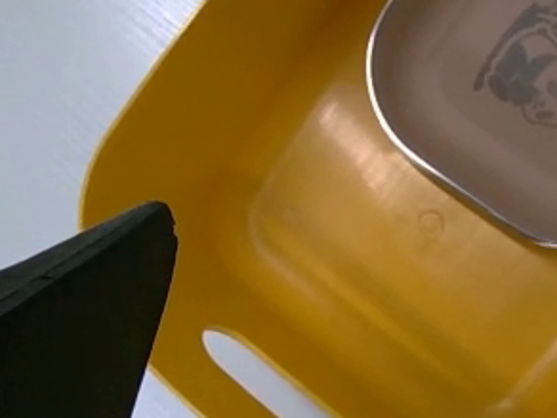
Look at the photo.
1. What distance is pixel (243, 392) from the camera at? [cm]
About 27.6 cm.
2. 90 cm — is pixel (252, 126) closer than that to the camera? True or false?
True.
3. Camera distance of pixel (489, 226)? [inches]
About 13.4 in.
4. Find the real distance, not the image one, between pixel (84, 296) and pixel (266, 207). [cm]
About 24.7 cm.
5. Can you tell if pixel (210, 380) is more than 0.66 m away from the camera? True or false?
False.
